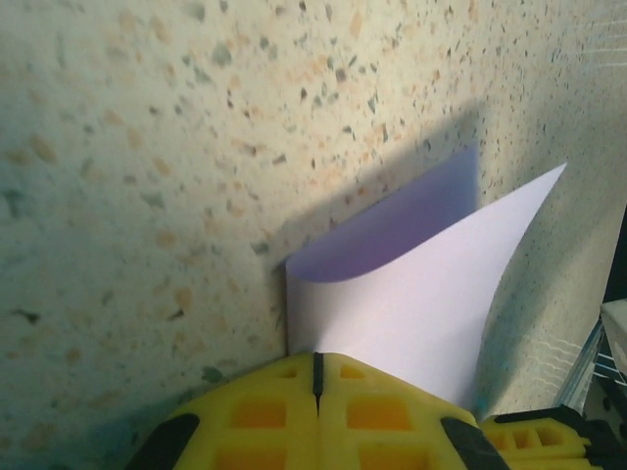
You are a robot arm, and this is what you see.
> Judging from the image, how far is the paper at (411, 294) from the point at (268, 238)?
approximately 6.1 cm
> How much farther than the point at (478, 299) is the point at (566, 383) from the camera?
approximately 28.2 cm
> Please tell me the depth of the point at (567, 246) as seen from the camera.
approximately 28.4 cm
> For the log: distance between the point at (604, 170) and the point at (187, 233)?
approximately 37.9 cm
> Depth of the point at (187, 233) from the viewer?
approximately 6.5 cm
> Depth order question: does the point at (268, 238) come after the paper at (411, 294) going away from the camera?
no
